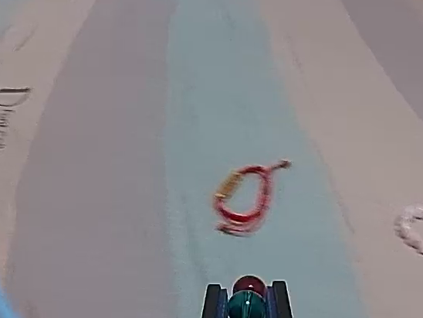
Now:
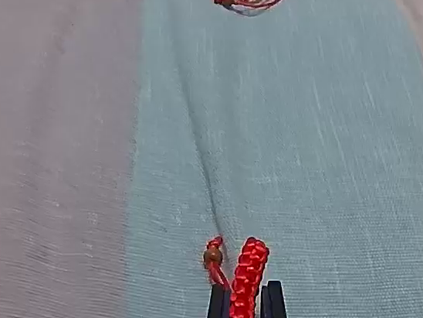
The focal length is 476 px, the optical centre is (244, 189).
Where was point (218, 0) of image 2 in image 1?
[220, 228]
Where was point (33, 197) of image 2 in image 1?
out of view
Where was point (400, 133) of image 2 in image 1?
[335, 316]
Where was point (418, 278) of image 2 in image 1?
out of view
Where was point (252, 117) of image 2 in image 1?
hidden
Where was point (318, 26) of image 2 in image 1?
[284, 244]
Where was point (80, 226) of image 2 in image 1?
out of view
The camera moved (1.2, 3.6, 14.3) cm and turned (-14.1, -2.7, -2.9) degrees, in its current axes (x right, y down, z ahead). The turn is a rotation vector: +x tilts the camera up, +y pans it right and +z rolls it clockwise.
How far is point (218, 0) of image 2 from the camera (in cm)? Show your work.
Match in image 1: (220, 228)
Lens distortion: too large to triangulate
Estimated depth ~ 23.7 cm
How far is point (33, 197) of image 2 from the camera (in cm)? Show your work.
Match in image 1: out of view, so can't triangulate
Estimated depth ~ 17.2 cm
